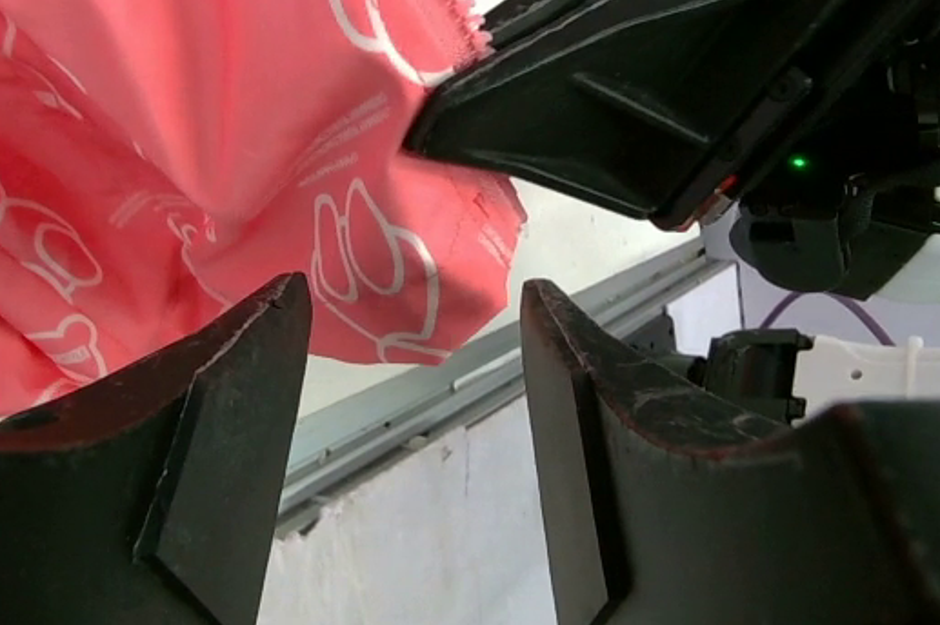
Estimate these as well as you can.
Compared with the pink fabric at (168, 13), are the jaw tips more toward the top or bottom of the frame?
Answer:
Bottom.
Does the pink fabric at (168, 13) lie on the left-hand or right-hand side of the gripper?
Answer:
Left.
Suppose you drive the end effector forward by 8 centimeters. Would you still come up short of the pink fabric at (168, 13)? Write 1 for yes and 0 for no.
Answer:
0
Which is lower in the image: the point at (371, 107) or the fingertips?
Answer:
The fingertips.
